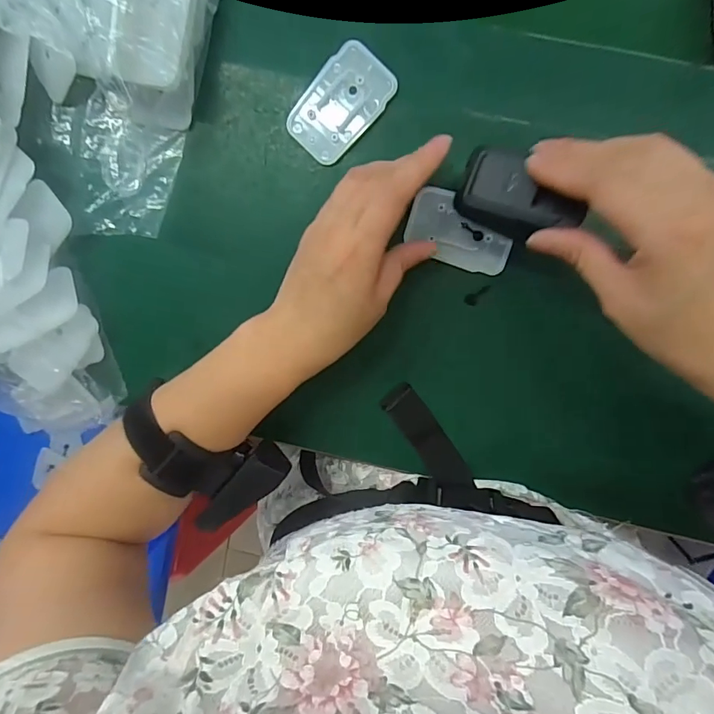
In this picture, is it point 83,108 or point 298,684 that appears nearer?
point 298,684

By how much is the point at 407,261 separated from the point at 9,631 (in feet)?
0.935

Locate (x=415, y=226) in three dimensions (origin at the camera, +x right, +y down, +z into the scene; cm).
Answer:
(3.9, -8.7, 29.9)

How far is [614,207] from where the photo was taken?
19.1cm

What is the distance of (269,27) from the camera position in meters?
0.285

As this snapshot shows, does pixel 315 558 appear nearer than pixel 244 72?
Yes

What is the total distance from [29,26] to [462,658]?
42.0 centimetres

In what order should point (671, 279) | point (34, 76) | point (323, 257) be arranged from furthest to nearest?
point (34, 76)
point (323, 257)
point (671, 279)

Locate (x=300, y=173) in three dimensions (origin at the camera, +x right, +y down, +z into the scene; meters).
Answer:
(-0.038, -0.123, 0.301)

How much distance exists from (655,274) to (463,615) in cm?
15.9

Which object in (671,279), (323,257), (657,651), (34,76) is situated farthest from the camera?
(34,76)

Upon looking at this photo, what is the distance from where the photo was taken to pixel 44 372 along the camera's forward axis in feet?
1.038

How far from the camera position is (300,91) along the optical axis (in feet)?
0.958

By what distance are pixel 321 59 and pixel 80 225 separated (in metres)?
0.195

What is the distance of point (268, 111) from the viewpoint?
29.6cm

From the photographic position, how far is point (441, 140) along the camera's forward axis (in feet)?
0.807

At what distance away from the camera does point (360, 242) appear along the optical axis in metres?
0.244

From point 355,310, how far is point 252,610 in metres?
0.153

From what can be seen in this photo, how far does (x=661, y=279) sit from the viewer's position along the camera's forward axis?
7.38 inches

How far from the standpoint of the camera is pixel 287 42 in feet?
0.937

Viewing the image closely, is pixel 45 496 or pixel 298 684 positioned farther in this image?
pixel 45 496

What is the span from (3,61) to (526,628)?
423mm

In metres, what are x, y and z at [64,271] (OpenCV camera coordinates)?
(-0.201, -0.058, 0.309)
